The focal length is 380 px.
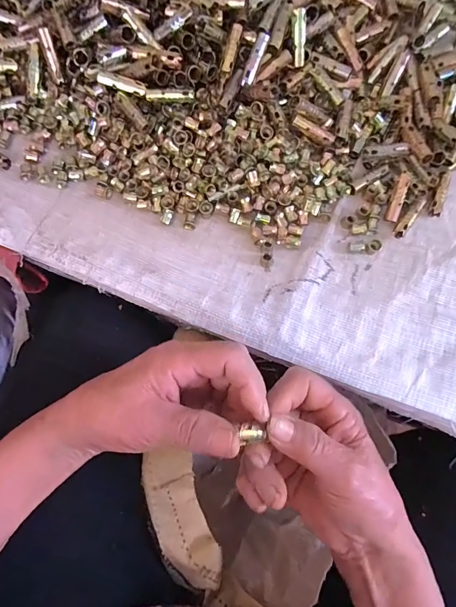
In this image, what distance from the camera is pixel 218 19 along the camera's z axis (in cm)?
31.1

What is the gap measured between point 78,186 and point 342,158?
0.242 meters

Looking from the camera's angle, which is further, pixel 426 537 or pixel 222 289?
pixel 426 537

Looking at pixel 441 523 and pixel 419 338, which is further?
pixel 441 523

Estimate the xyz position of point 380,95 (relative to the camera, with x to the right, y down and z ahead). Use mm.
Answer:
(143, -194, 352)

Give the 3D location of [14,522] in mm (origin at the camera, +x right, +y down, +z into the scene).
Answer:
(-144, 148, 255)

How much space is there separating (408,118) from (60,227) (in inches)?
12.78

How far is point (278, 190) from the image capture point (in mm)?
333

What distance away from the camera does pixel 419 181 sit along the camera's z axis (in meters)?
0.326

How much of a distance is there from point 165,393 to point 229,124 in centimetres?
23.6

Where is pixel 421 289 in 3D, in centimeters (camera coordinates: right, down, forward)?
(16.9, -1.2, 32.8)

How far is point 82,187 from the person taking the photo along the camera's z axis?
0.344 m

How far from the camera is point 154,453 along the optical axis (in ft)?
1.065

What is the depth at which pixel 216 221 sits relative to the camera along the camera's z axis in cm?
33.7

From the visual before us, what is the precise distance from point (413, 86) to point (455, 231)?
0.459 ft

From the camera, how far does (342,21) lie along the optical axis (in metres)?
0.345

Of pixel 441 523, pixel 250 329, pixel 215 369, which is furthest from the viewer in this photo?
pixel 441 523

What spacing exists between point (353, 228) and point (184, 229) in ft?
0.489

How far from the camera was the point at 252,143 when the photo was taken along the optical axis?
332 mm

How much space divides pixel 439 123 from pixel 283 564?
436 millimetres

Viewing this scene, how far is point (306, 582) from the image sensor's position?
0.335 meters

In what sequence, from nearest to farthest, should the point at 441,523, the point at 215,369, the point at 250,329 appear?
the point at 215,369 → the point at 250,329 → the point at 441,523

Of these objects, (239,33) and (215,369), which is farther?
(239,33)
